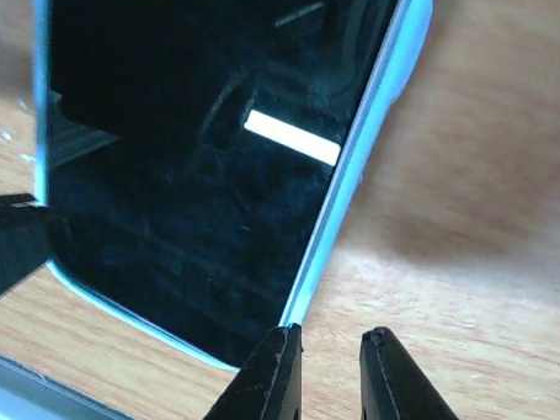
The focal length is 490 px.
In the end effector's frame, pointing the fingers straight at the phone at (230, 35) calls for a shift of 1.9 centimeters left and 5.7 centimeters up.
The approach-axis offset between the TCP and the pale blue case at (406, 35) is 1.5 centimeters.
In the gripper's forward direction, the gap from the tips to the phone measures 2.3 centimeters.
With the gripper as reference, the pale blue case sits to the right.
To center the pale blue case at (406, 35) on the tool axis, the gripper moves 1.3 centimeters right and 5.8 centimeters up.
